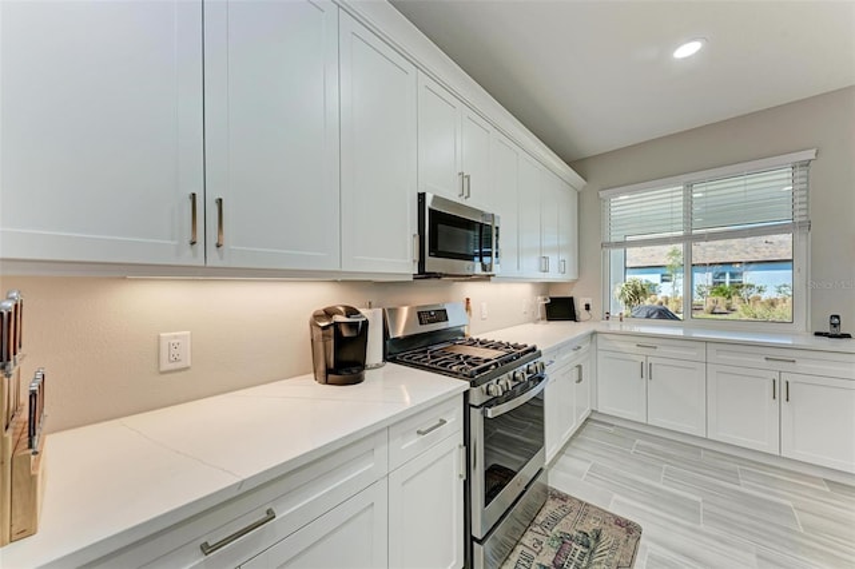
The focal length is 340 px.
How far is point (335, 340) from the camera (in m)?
1.40
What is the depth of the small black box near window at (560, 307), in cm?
368.9
